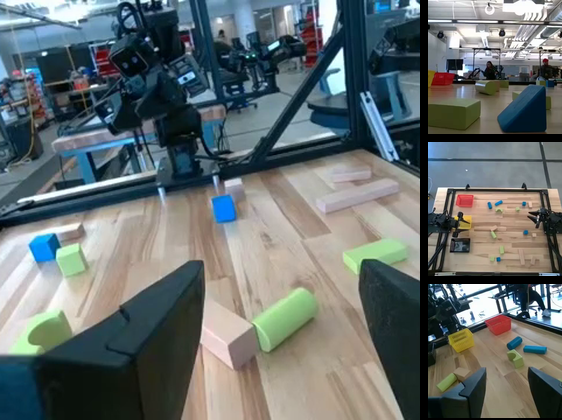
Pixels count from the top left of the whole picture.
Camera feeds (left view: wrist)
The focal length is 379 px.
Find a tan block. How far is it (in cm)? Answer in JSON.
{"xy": [227, 333], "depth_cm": 30.6}
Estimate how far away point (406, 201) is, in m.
0.524
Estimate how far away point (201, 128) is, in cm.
72.6
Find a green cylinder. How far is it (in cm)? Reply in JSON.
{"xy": [283, 320], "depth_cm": 31.9}
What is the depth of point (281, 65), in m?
1.827
